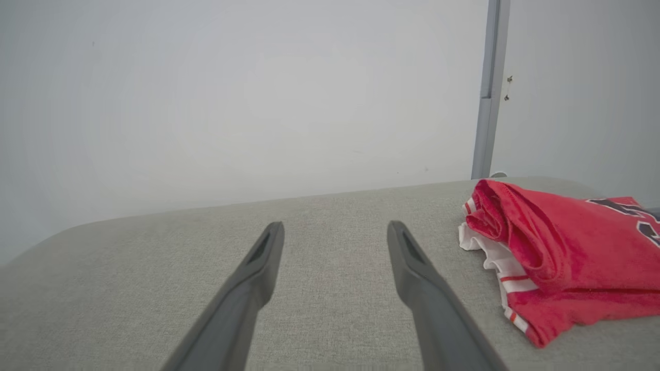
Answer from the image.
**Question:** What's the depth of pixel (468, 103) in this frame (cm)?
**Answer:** Its depth is about 51.9cm.

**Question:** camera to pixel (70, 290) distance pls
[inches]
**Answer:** Pixel (70, 290) sits about 13.5in away.

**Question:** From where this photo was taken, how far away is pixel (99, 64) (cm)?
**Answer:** Looks like 51.6cm.

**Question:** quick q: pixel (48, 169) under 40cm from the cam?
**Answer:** No

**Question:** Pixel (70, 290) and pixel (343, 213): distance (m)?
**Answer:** Close to 0.399m.

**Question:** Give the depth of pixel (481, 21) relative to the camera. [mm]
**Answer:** That's 449mm.

